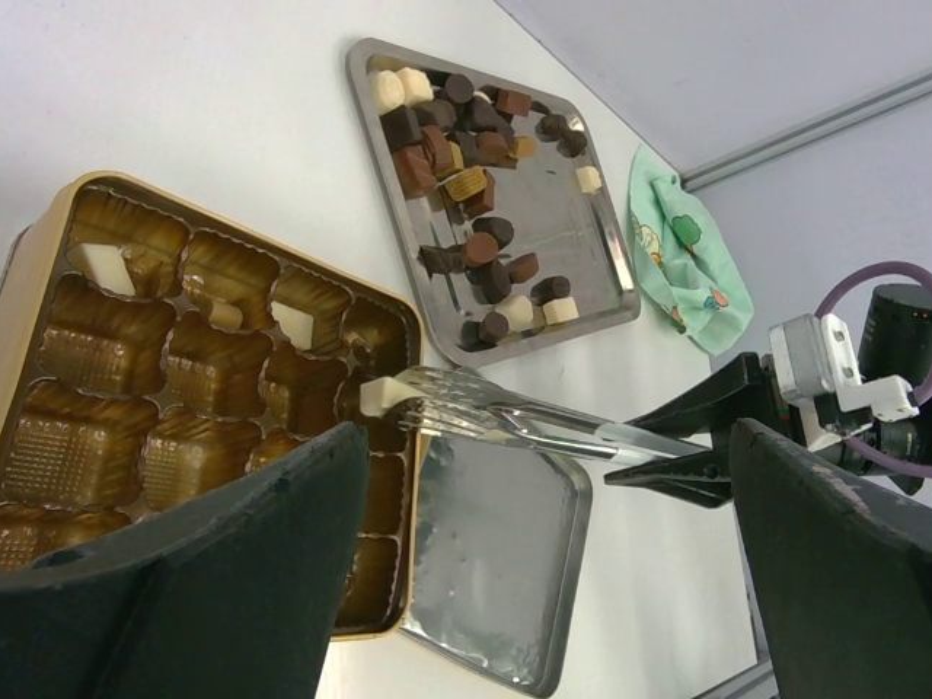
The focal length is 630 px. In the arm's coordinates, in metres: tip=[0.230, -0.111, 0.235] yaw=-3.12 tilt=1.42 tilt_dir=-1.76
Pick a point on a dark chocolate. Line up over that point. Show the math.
Dark chocolate: at (401, 127)
Where the gripper would land: (139, 529)
Error right in the picture ≈ 0.095 m
Error up in the picture ≈ 0.294 m
Picture right, in the arm's axes = (cos(yaw), sin(yaw)) = (cos(-3.12), sin(-3.12)) = (-1.000, -0.022)
Picture up, in the arm's axes = (-sin(yaw), cos(yaw)) = (0.022, -1.000)
Move = error right × picture right + error up × picture up = 0.095 × (-1.000, -0.022) + 0.294 × (0.022, -1.000) = (-0.089, -0.296) m
Goal = tip + move = (0.230, -0.111) + (-0.089, -0.296) = (0.141, -0.407) m
Distance to move = √((-0.089)² + (-0.296)²) = 0.309 m
Lined up already (within 0.02 m)? 0.309 ≥ 0.02, so no
